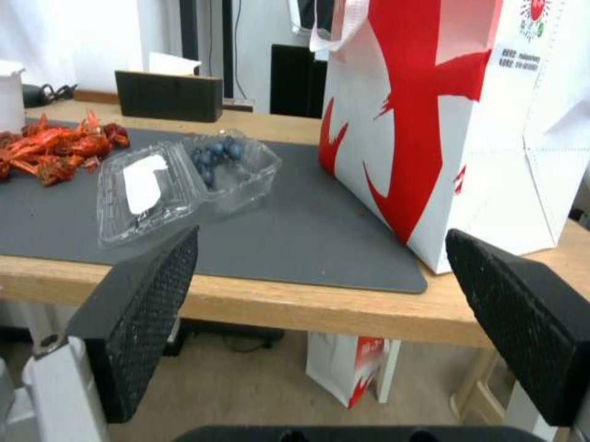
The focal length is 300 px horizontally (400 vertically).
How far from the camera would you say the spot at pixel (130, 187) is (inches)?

14.0 in.

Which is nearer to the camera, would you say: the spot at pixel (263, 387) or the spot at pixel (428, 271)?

The spot at pixel (428, 271).

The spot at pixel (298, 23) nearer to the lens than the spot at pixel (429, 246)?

No.

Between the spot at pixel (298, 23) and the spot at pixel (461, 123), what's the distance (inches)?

34.6 in.

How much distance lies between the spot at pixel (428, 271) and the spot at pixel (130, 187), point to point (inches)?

13.7 in.

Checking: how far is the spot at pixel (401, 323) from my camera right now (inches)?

10.1 in.

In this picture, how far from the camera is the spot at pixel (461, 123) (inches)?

10.1 in.

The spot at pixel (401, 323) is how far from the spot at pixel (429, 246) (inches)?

3.1 in.

